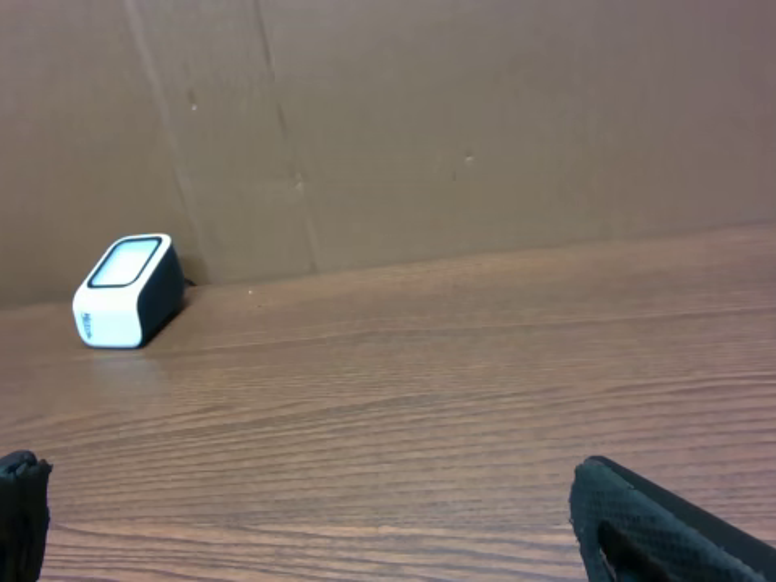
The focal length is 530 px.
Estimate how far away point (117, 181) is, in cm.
66.5
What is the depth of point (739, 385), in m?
0.34
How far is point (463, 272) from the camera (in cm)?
57.8
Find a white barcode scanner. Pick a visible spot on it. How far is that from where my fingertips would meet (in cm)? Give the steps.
Where the fingertips would meet: pixel (320, 481), depth ≈ 9.5 cm
White barcode scanner: pixel (126, 301), depth ≈ 55.2 cm
Ahead = object depth - fingertip depth = 55.2 - 9.5 = 45.7 cm
Right of the fingertips ≈ -20.5 cm
Down from the fingertips ≈ -2.1 cm
Total distance = sqrt(ahead^2 + right^2 + down^2) = sqrt(45.7^2 + (-20.5)^2 + (-2.1)^2) = 50.1 cm
